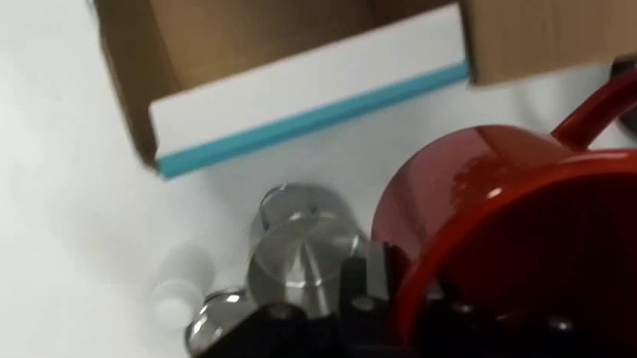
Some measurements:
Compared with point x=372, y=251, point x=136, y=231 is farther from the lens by 269 mm.
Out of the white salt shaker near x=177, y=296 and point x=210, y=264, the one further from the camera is point x=210, y=264.
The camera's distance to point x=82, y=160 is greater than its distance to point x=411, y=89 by 162 mm.
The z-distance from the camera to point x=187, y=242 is 437 mm.
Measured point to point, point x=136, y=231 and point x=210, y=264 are 64 mm apart.
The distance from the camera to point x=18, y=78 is 390 mm.
